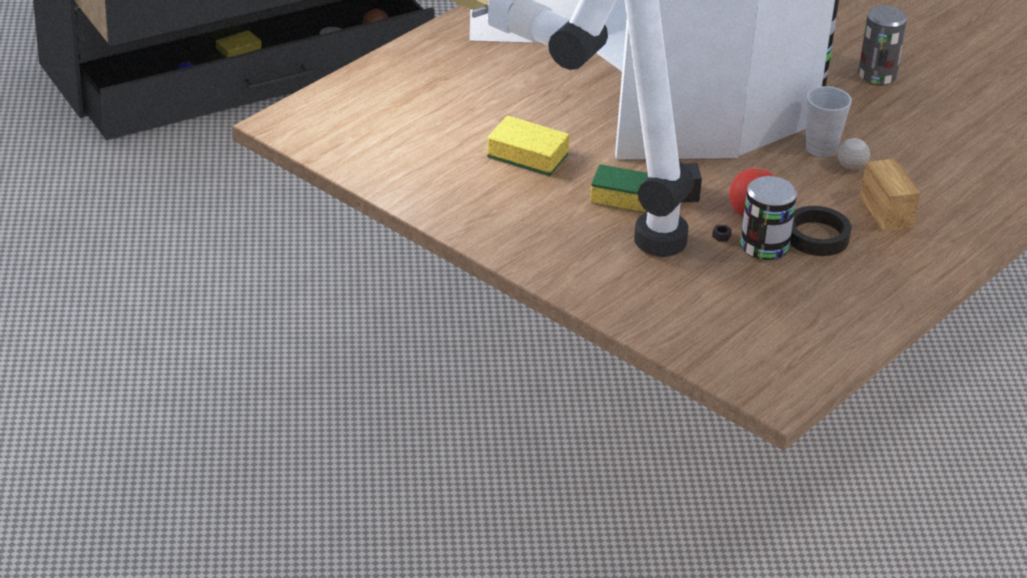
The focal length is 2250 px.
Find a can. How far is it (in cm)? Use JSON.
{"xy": [768, 218], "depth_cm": 334.5}
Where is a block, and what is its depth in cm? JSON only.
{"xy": [890, 194], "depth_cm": 343.6}
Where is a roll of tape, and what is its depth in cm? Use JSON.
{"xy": [817, 243], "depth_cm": 340.0}
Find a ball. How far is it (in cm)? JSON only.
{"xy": [853, 154], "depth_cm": 356.9}
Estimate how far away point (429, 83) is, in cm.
375.3
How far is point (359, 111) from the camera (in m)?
3.674
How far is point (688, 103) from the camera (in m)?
3.538
